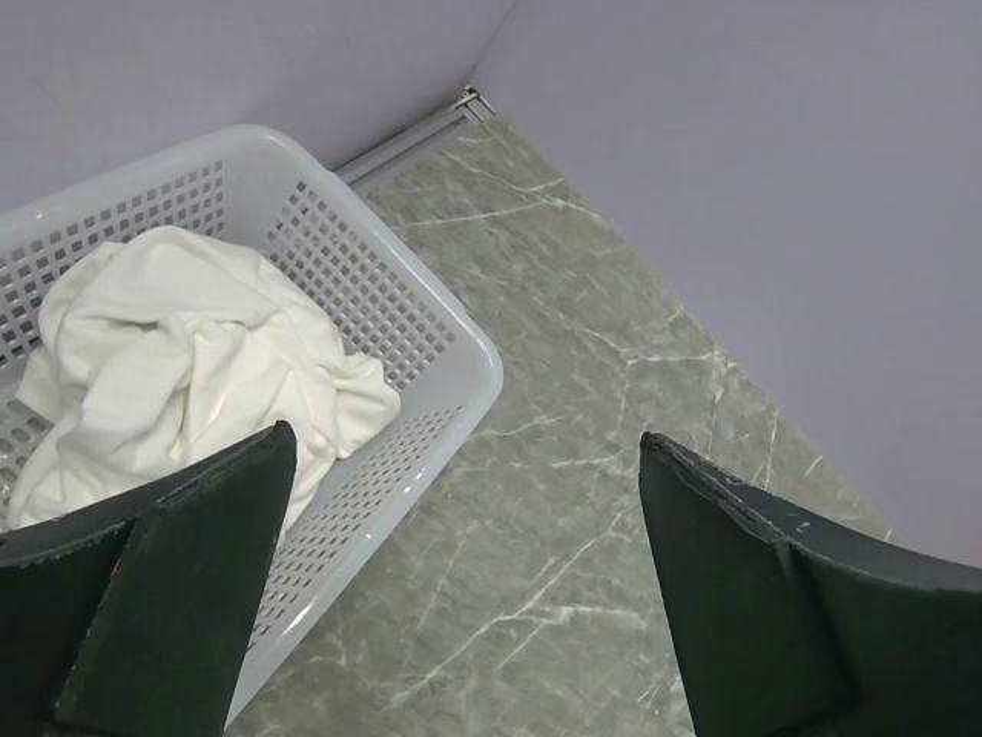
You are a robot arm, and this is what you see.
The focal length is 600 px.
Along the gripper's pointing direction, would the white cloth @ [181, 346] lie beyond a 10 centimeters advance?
Yes.

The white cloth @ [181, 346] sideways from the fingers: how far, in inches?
Left by 7.0 inches.

